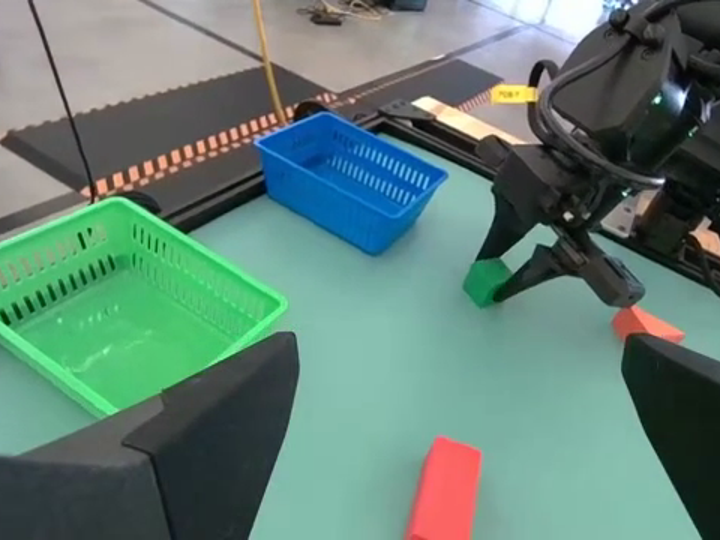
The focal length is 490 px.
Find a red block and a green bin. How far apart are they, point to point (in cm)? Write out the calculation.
Red block: pixel (444, 504), depth ≈ 26.9 cm
Green bin: pixel (101, 294), depth ≈ 33.8 cm
Difference in the image plane ≈ 26.3 cm
Depth difference = 33.8 − 26.9 = 6.9 cm
Distance = √(difference in the image plane² + depth difference²) = √(26.3² + 6.9²) = 27.2 cm
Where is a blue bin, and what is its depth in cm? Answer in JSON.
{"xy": [371, 177], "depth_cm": 52.0}
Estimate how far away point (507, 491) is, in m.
0.31
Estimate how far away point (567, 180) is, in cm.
33.8
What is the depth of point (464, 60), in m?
3.72
